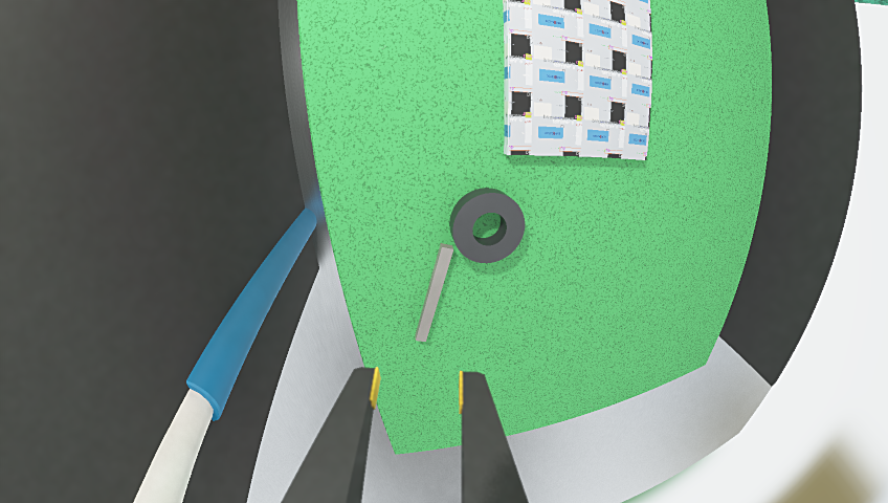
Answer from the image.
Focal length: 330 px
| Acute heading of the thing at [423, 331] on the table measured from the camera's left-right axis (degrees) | 75 deg |
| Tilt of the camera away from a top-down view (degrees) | 26 deg |
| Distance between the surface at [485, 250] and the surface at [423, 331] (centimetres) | 11.2 cm |
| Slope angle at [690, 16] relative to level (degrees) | 0 deg |
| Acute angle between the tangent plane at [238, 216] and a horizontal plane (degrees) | 90 deg |
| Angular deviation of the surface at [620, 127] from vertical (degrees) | 90 deg |
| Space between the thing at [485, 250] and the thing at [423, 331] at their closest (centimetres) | 0.4 cm |
